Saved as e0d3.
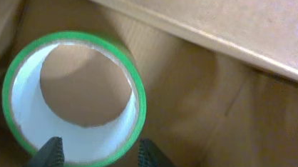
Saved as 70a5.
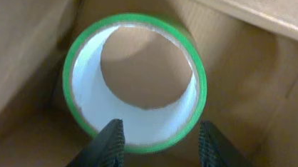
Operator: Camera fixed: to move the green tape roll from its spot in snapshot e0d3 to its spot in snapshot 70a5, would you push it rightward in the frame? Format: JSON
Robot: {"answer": "yes"}
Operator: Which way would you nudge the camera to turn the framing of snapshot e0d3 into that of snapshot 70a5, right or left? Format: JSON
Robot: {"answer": "left"}
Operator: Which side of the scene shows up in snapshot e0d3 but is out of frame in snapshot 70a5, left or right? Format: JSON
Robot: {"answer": "right"}
